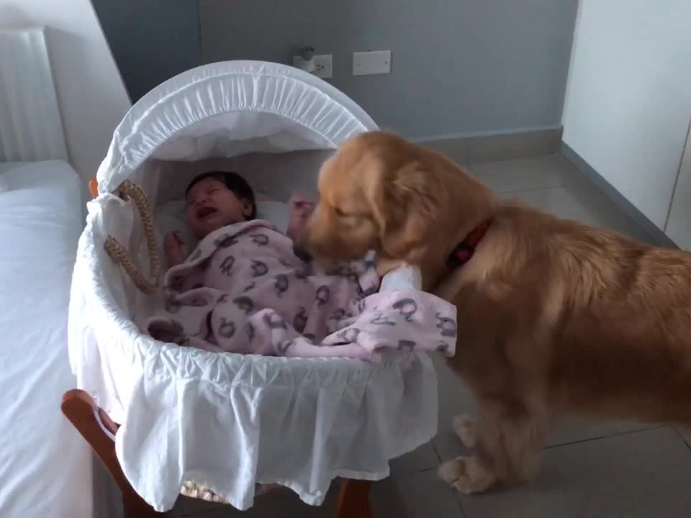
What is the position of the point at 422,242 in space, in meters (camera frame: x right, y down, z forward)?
(0.15, -0.03, 1.40)

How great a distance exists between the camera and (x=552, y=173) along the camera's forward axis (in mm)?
3085

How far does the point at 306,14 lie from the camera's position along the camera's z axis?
8.86ft

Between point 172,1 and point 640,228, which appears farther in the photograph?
point 640,228

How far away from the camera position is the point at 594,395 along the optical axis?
154 cm

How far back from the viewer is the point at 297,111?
1.75 meters

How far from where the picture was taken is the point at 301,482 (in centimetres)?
121

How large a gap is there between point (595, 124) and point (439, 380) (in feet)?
4.46

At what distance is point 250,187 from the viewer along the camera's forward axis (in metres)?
2.09

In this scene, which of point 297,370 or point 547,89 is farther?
point 547,89

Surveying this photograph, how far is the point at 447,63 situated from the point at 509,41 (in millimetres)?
264

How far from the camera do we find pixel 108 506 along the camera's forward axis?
1554mm

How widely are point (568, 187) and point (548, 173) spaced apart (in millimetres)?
140

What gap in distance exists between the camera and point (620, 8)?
103 inches

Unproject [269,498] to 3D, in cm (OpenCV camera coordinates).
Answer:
(-18, 55, 172)

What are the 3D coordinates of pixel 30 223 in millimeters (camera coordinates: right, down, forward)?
(-797, -90, 1894)

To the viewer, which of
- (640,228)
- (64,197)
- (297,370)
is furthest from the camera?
(640,228)

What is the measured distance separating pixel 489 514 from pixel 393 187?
85 centimetres

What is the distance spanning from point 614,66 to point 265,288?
174 cm

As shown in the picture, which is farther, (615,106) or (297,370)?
(615,106)

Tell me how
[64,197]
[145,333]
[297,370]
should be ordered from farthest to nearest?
[64,197] → [145,333] → [297,370]

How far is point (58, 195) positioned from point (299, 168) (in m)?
0.65

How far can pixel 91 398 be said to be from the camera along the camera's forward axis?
1226mm
